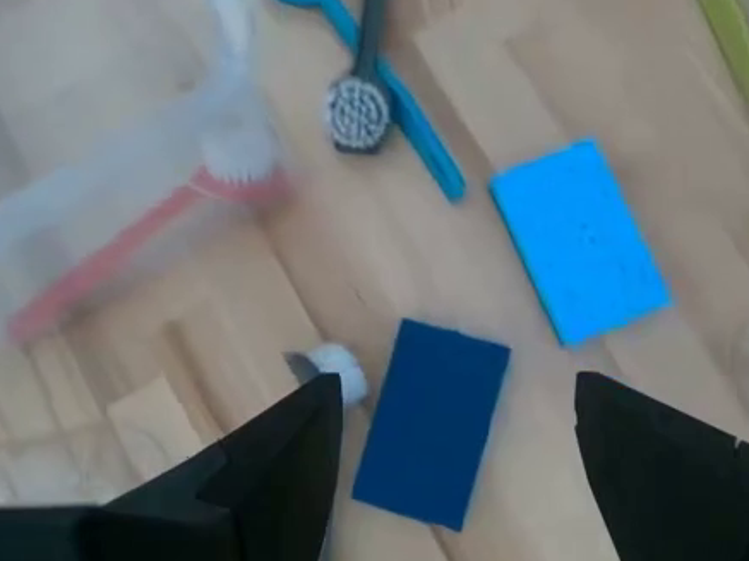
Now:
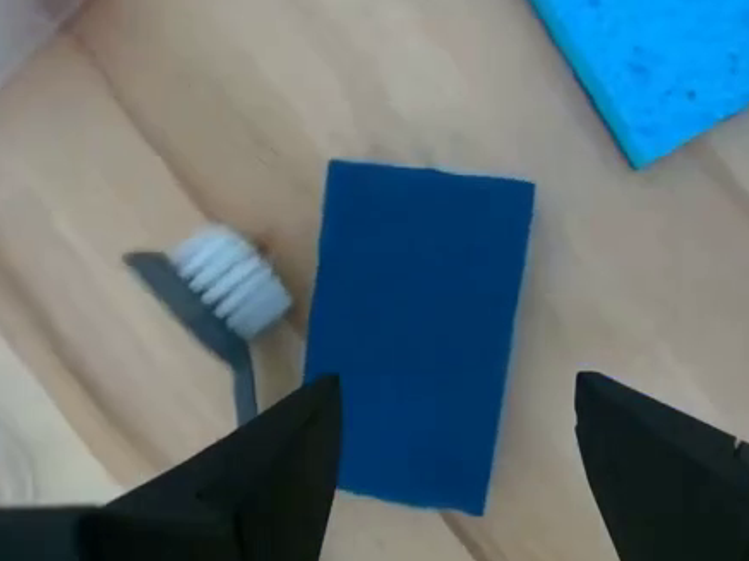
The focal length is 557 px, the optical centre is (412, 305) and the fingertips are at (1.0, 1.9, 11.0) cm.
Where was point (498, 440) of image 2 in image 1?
[473, 488]
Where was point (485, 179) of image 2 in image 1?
[486, 342]
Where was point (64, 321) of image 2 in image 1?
[215, 383]
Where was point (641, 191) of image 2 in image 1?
[566, 359]
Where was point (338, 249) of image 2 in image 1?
[401, 368]
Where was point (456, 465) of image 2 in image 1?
[447, 498]
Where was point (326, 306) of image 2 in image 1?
[387, 399]
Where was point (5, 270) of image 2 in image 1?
[184, 346]
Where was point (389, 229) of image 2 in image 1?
[431, 361]
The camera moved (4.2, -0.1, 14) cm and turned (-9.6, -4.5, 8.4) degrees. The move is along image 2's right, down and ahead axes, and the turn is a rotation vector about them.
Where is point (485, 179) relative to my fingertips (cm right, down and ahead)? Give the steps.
In image 1: (486, 342)
Lens distortion: small
Corrected for the turn = (486, 342) rotated by (9.6, 4.5, -8.4) degrees = (529, 234)
Shift in y = 234 - 179 = 55 px
Pixels from centre = 234 - 305 = -71 px
Depth = (focal length · move down - pixels from centre · move ahead) / shift = (557 · (-0.1) - (-71) · 14) / 55 = (-55.7 - (-994)) / 55 = 938.3 / 55 = 17.1 cm
Right of the camera = (x - centre x) · depth / focal length = (485 - 412) · 17.1 / 557 = 2.2 cm
Down from the camera = (y - centre y) · depth / focal length = (179 - 305) · 17.1 / 557 = -3.9 cm
Offset = (right, down, depth) - fingertips = (2.2, -3.9, 17.1) - (1.0, 1.9, 11.0) = (1.2, -5.8, 6.1) cm
If I closed now, would that point be between the fingertips? no
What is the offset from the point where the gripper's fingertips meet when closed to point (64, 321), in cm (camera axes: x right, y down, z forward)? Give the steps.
In image 1: (215, 383)
Lens distortion: small
Corrected for the turn = (215, 383) rotated by (9.6, 4.5, -8.4) degrees = (271, 312)
Shift in x = 271 - 64 = 207 px
Pixels from centre = 271 - 412 = -141 px
Depth = (focal length · move right - pixels from centre · move ahead) / shift = (557 · 4.2 - (-141) · 14) / 207 = (2339.4 - (-1974)) / 207 = 4313.4 / 207 = 20.8 cm
Right of the camera = (x - centre x) · depth / focal length = (64 - 412) · 20.8 / 557 = -13.0 cm
Down from the camera = (y - centre y) · depth / focal length = (321 - 305) · 20.8 / 557 = 0.6 cm
Offset = (right, down, depth) - fingertips = (-13.0, 0.6, 20.8) - (1.0, 1.9, 11.0) = (-14.0, -1.3, 9.8) cm
If I closed now, would that point be between the fingertips? no
